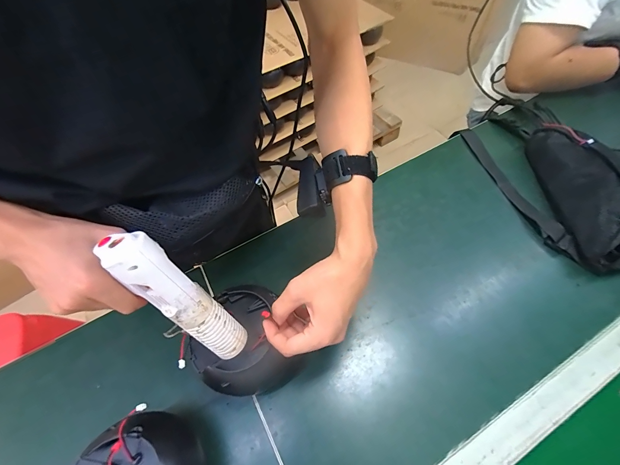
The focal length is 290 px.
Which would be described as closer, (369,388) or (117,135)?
(117,135)

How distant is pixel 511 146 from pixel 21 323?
1.27 metres

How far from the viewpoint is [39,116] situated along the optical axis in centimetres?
20.1

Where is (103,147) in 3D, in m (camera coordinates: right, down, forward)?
(-0.165, -0.069, 0.236)

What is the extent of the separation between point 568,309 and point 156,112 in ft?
1.83

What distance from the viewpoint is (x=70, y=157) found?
0.23 m

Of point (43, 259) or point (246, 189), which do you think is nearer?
point (43, 259)

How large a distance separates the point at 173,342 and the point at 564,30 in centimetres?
92.3

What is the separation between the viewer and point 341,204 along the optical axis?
0.987ft

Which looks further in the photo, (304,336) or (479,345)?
(479,345)

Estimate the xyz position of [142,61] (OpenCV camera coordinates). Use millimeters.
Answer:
(-117, -120, 205)

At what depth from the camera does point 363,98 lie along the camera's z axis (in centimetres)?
30.4

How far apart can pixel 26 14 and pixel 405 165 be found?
0.53 m

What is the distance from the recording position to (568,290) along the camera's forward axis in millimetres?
433

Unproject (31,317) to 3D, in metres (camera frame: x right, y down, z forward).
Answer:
(-0.771, 0.236, 0.813)

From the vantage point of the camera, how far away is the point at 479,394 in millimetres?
376

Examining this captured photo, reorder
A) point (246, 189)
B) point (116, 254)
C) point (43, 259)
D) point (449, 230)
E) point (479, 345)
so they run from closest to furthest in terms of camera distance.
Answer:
point (116, 254), point (43, 259), point (246, 189), point (479, 345), point (449, 230)

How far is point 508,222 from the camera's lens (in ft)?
1.67

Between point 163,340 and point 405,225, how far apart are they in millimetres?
432

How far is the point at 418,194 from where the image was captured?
21.03 inches

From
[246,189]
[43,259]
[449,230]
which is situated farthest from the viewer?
[449,230]

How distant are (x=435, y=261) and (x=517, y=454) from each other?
0.25 meters

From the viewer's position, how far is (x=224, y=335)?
302mm
